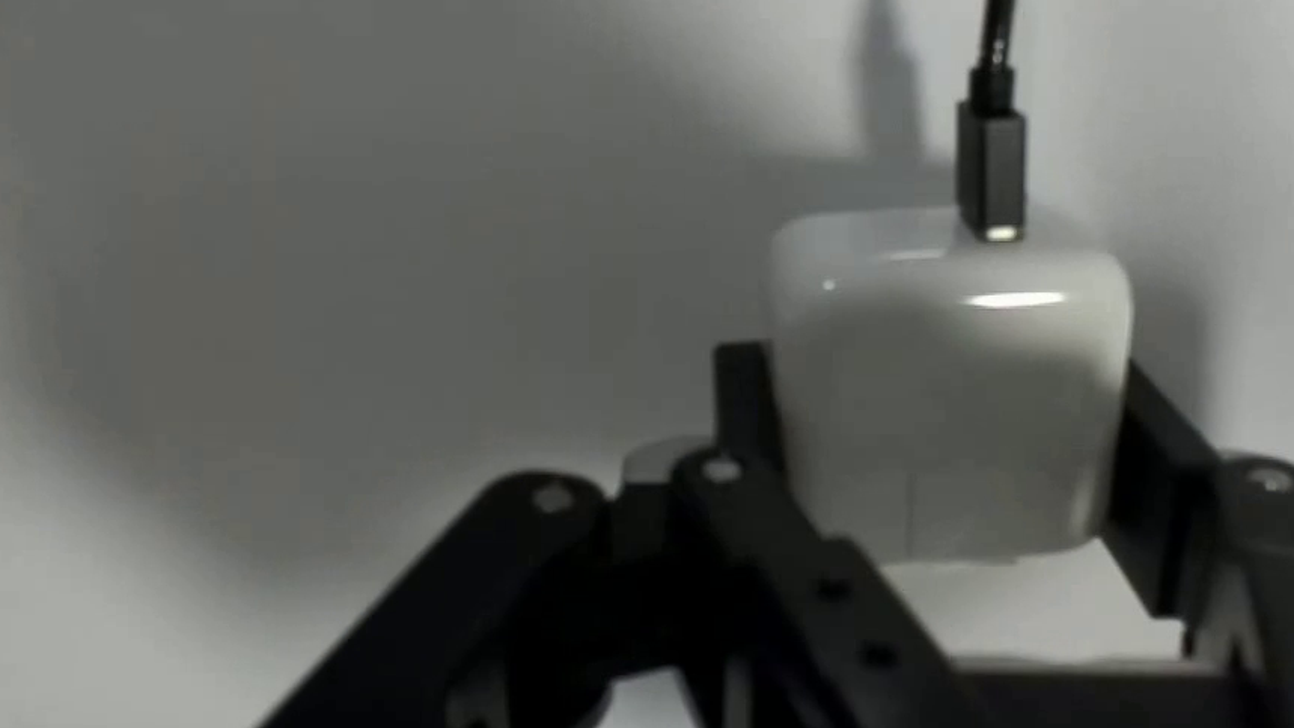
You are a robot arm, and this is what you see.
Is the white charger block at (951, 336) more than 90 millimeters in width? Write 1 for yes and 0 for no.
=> 0
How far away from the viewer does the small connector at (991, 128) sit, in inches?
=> Seen from the camera, the small connector at (991, 128) lies at a depth of 5.7 inches.
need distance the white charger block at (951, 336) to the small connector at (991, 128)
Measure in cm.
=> As the crow flies, the white charger block at (951, 336) to the small connector at (991, 128) is 2.8 centimeters.
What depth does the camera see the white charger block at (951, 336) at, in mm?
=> The white charger block at (951, 336) has a depth from the camera of 144 millimeters.
